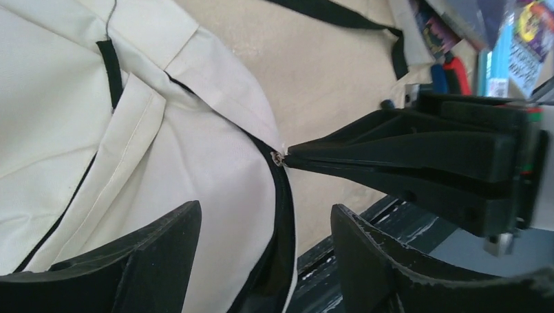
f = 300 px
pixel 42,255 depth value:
20.8 centimeters
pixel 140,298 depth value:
8.2 centimeters
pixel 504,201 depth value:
13.2 centimeters
